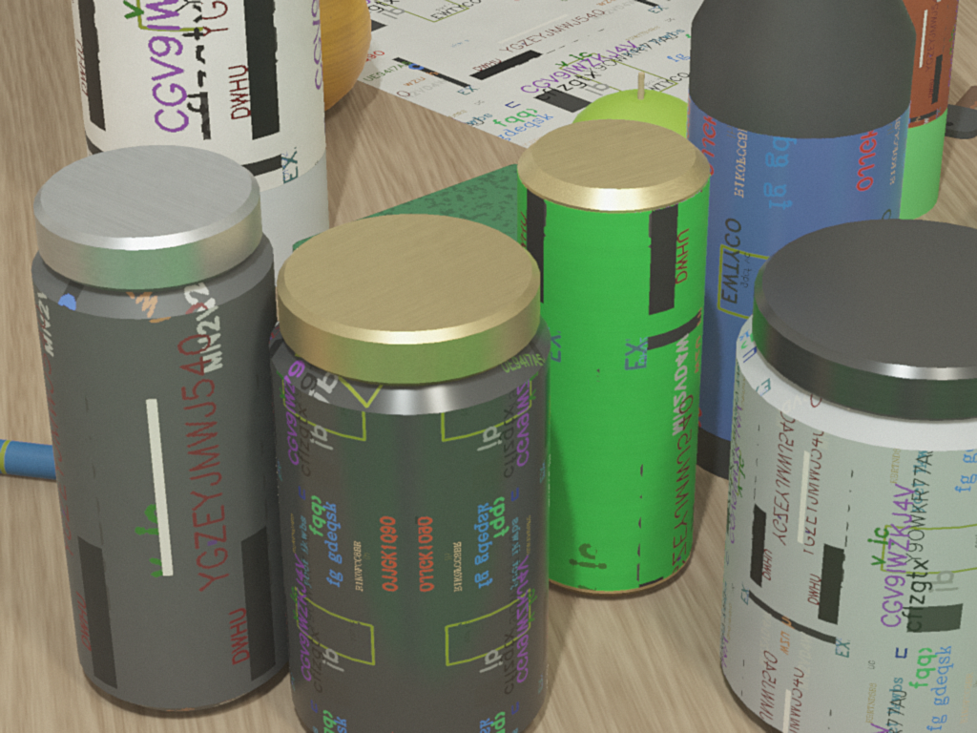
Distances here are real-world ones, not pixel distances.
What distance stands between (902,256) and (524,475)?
11.6 centimetres

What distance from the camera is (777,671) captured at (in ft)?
2.00

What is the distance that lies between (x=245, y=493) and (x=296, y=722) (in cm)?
7.1

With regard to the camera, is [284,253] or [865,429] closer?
[865,429]

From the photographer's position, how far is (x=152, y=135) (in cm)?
80.5

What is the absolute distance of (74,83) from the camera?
3.294 feet

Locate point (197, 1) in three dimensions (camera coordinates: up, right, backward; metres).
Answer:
(0.124, -0.099, -0.778)

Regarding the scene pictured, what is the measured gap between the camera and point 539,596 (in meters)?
0.60

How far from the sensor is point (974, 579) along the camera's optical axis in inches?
22.75

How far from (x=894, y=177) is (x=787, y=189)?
3.7 centimetres

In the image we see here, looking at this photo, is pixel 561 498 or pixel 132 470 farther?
pixel 561 498

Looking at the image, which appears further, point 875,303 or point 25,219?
point 25,219

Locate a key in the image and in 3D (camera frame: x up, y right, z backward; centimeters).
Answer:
(963, 116), at (10.4, 19.9, -96.0)

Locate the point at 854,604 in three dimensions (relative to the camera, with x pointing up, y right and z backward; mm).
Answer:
(-61, 93, -583)

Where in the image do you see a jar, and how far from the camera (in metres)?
(163,421), 0.579 metres

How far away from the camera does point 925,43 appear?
0.85m

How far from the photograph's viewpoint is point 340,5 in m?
0.93

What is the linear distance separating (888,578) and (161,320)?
0.19 metres

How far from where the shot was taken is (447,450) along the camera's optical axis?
1.826ft
